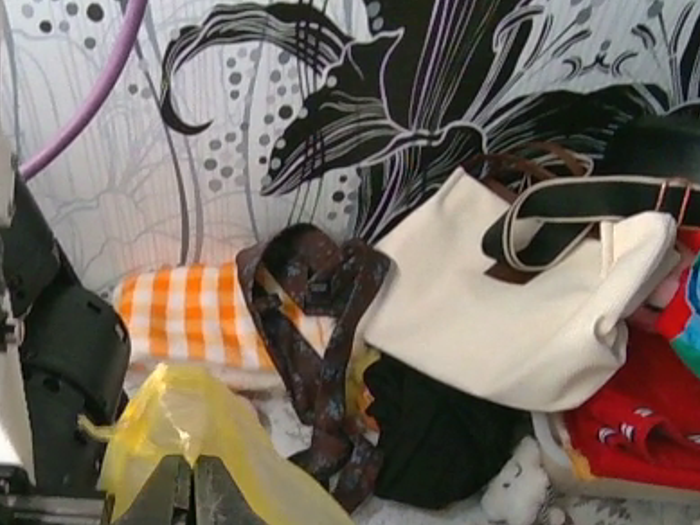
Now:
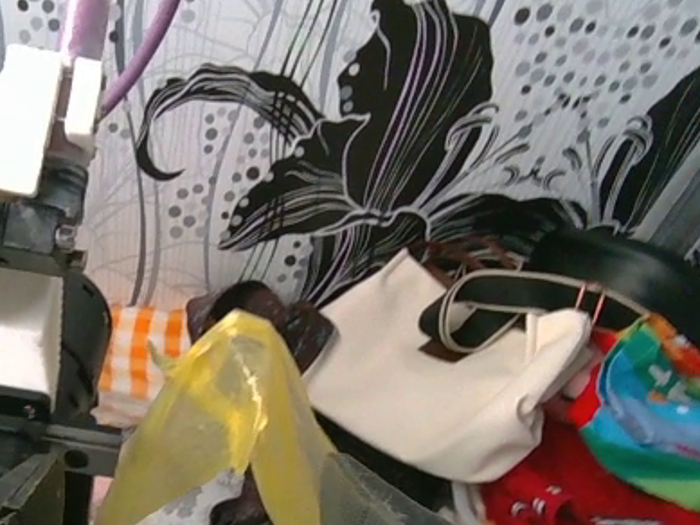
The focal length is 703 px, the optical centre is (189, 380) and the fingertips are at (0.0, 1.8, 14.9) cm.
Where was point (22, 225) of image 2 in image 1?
out of view
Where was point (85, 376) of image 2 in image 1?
[94, 406]
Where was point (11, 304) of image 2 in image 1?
out of view
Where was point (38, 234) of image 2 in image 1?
out of view
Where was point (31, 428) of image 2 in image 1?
[0, 512]
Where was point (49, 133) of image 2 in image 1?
out of view
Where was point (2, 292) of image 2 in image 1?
out of view
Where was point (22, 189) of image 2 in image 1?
out of view
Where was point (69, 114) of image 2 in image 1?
out of view
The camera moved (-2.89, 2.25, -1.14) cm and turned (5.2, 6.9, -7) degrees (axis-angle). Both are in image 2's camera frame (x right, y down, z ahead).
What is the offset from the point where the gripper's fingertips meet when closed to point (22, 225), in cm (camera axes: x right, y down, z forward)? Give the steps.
Same point in image 1: out of view, so can't triangulate
Depth by eye ≈ 13.1 cm
Right of the camera = (x - centre x) * depth / focal length = (22 - 189) * 13.1 / 703 = -3.1 cm
Down from the camera = (y - centre y) * depth / focal length = (225 - 380) * 13.1 / 703 = -2.9 cm
From the fingertips = (right, down, depth) - fingertips = (-3.1, -2.9, 13.1) - (0.0, 1.8, 14.9) = (-3.1, -4.7, -1.8) cm
Between the fingers? no
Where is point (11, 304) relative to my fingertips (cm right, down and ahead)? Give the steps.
Same point in image 1: out of view, so can't triangulate
Depth by eye ≈ 15.9 cm
Right of the camera = (x - centre x) * depth / focal length = (11 - 189) * 15.9 / 703 = -4.0 cm
Down from the camera = (y - centre y) * depth / focal length = (304 - 380) * 15.9 / 703 = -1.7 cm
From the fingertips = (right, down, depth) - fingertips = (-4.0, -1.7, 15.9) - (0.0, 1.8, 14.9) = (-4.0, -3.5, 1.0) cm
Between the fingers? no
